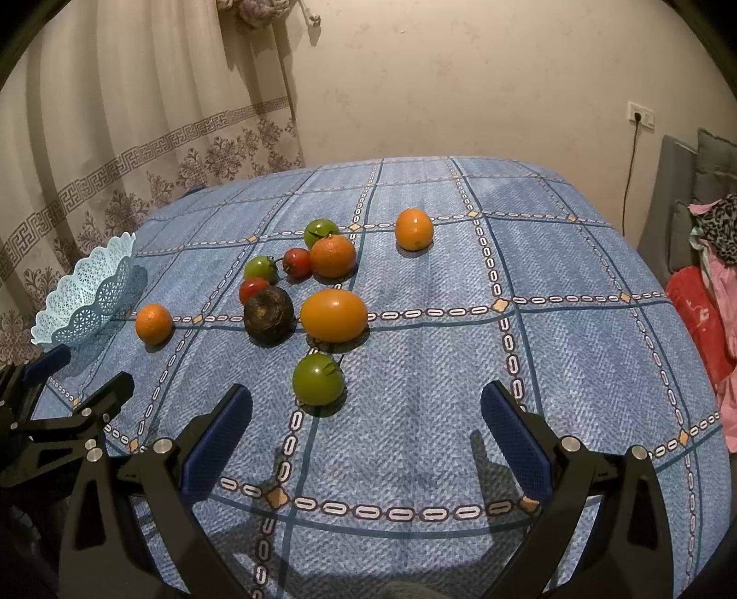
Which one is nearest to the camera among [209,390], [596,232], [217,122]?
[209,390]

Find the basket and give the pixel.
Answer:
(85, 302)

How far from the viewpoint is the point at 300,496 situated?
0.379 ft

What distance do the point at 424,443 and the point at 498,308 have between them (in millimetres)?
105

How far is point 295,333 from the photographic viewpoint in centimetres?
19.8

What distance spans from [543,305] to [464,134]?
1.008m

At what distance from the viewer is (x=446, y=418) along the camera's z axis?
0.447 ft

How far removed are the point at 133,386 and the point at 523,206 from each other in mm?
395

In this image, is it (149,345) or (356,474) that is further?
(149,345)

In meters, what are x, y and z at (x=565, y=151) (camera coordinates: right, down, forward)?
(0.806, -0.618, 0.813)

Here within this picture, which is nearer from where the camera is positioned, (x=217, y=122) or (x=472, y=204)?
(x=472, y=204)

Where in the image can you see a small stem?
(341, 359)

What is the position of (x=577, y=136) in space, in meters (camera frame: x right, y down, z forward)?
(0.851, -0.675, 0.748)

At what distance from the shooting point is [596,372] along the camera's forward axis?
0.125m

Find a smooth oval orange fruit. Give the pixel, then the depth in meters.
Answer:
[333, 316], 0.172 meters

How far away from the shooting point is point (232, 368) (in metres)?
0.181

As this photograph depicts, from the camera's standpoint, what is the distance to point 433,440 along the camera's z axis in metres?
0.129

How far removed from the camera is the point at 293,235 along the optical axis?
304mm

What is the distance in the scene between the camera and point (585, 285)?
17.9 centimetres

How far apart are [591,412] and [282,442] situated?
173 mm
